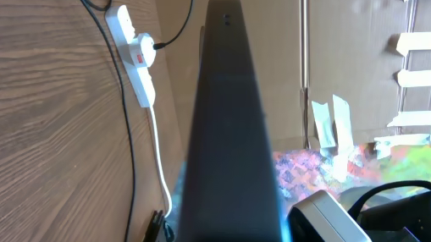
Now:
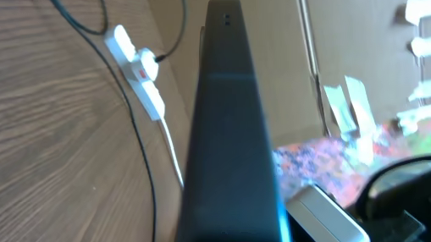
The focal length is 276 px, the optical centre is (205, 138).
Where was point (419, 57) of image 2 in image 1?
[403, 87]
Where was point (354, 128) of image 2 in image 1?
[333, 145]
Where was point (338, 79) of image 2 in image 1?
[326, 96]
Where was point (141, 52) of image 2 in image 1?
[142, 37]
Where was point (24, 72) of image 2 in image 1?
[21, 34]
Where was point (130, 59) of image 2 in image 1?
[129, 41]
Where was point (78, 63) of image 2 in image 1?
[77, 35]
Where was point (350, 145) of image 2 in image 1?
[326, 161]
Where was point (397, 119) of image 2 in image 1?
[374, 143]
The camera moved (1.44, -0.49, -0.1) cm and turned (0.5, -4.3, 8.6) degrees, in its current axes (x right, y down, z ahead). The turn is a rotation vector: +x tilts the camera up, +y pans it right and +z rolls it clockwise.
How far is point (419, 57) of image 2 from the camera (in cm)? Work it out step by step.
Same point in image 1: (403, 87)
Lens distortion: small
Corrected for the turn = (403, 87) rotated by (-0.5, 4.3, -8.6) degrees = (425, 54)
Parallax in x = 425 − 419 = 6 px, too small to triangulate
Estimated depth ≈ 83.9 cm
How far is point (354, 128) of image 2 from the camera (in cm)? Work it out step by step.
Same point in image 1: (333, 145)
Lens distortion: small
Corrected for the turn = (333, 145) rotated by (-0.5, 4.3, -8.6) degrees = (359, 126)
Parallax in x = 359 − 354 = 5 px, too small to triangulate
Estimated depth ≈ 93.0 cm
